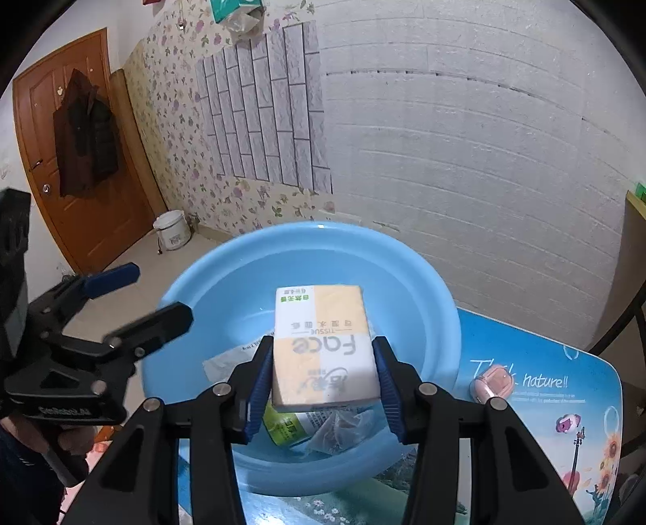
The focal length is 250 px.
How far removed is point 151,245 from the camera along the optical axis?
1.612 metres

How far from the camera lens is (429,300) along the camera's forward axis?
190 millimetres

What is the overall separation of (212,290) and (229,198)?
1066 millimetres

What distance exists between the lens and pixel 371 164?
655mm

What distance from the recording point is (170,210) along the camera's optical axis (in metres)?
1.722

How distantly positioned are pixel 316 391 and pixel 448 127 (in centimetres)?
63.2

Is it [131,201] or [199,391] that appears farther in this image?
[131,201]

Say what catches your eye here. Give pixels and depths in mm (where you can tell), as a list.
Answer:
- clear crinkled bag (339, 436)
- yellow-and-white tissue pack (323, 347): 107 mm
- blue basin (424, 283): 199 mm
- table (565, 424)
- small pink case (495, 382): 179 mm

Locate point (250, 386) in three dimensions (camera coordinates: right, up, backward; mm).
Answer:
(-26, -39, -80)

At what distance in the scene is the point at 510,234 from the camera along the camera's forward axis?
0.531m

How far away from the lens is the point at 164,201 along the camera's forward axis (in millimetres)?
1704

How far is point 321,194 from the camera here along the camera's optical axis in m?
0.832

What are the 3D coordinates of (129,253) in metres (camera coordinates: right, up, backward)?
(-1.607, 0.194, -1.578)

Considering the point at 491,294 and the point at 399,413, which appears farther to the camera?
the point at 491,294

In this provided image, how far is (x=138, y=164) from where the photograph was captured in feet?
4.590

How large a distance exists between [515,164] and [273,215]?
930 mm

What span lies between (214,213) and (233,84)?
80.4cm

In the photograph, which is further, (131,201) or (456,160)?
(131,201)
